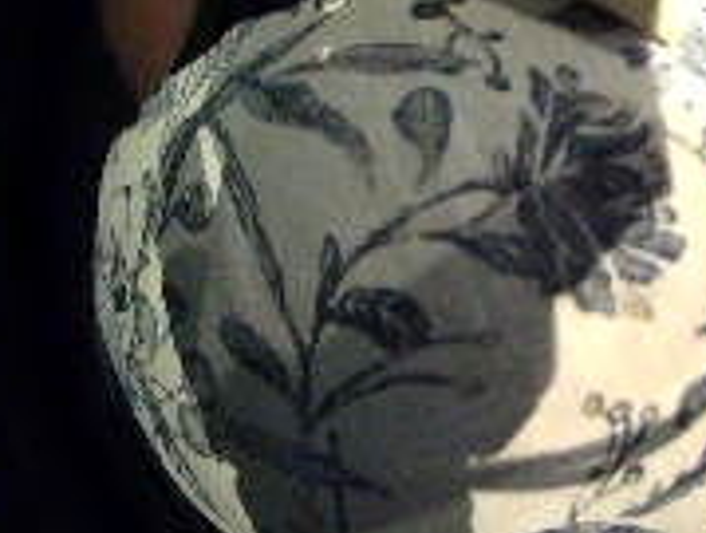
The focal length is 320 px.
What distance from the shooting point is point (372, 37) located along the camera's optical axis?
0.387 ft

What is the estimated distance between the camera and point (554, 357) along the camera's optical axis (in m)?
0.09

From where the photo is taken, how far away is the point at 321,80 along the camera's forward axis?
12.1 cm

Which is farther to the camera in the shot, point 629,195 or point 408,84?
point 408,84

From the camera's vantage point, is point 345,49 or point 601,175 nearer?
point 601,175

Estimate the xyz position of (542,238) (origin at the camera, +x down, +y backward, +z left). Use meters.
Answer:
(-0.008, -0.091, -0.060)

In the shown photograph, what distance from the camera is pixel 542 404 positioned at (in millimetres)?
87

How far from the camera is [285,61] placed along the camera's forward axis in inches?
5.04

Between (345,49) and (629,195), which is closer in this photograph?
(629,195)

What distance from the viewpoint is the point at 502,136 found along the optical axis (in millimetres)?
98

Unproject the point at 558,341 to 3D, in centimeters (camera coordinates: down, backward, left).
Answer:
(2.7, -8.7, -6.0)

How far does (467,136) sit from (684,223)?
9.1cm

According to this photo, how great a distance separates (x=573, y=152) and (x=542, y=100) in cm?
2.4

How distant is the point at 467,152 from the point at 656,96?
3.55 inches

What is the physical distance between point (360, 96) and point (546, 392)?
0.12 m

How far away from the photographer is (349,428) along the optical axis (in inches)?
4.03

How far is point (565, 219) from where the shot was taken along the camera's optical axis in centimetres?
8.9

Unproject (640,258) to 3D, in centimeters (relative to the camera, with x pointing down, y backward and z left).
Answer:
(0.2, -7.8, -9.4)

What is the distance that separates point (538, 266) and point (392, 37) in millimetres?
109

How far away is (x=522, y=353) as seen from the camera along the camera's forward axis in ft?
0.30

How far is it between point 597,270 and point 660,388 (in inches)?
2.03
